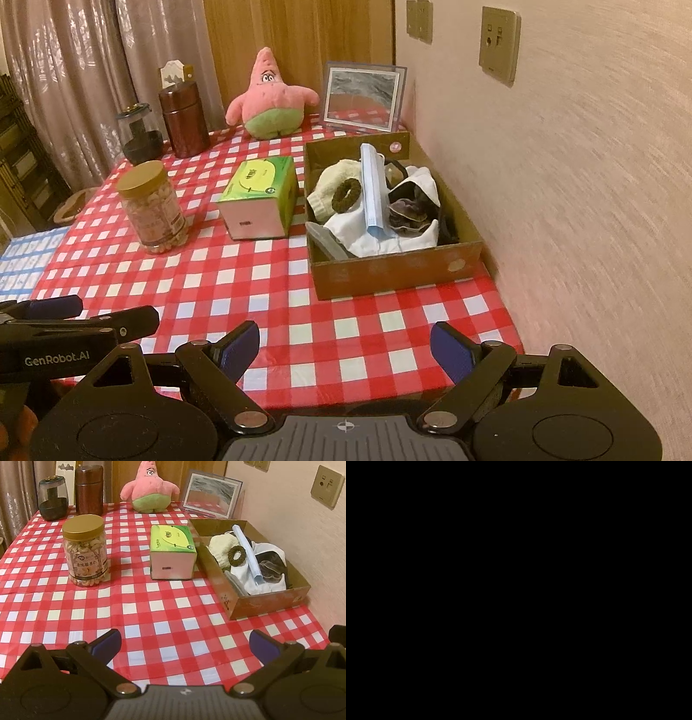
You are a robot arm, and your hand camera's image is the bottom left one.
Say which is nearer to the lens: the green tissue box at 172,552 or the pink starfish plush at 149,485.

The green tissue box

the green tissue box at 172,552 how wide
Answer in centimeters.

9.8 cm

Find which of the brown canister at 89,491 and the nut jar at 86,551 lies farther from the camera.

The brown canister

